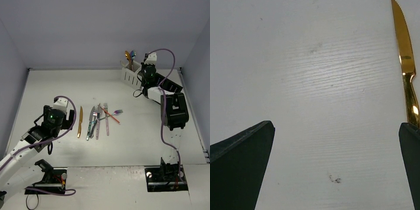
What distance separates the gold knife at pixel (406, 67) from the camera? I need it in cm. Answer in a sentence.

Seen from the camera, the gold knife at pixel (406, 67) lies at a depth of 29.7 cm.

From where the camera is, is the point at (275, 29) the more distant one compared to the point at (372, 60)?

yep

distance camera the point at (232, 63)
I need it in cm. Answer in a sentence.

The camera's distance to the point at (232, 63) comes out to 37.7 cm.

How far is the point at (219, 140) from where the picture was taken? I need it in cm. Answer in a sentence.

In camera coordinates, the point at (219, 140) has a depth of 36.8 cm.

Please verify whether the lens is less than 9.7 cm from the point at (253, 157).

nope

